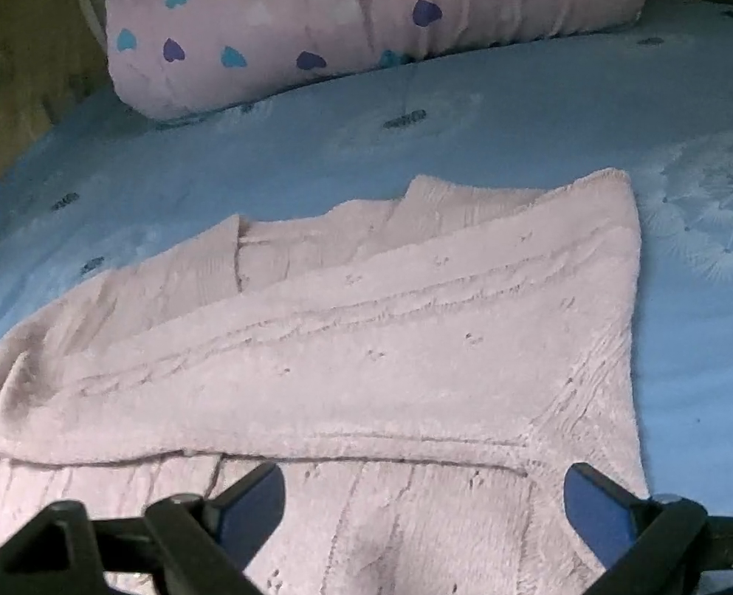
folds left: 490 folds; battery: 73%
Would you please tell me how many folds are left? 490 folds.
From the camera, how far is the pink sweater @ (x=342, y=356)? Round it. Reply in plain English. The pink sweater @ (x=342, y=356) sits about 0.27 m away.
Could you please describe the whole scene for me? A pale pink knitted garment lies folded on a blue patterned sheet, with two dark gripper fingers reaching in from the bottom edge. Behind it is a light pink cushion or pillow decorated with hearts.
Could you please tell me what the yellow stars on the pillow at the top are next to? The pillow has blue and purple hearts, not yellow stars.
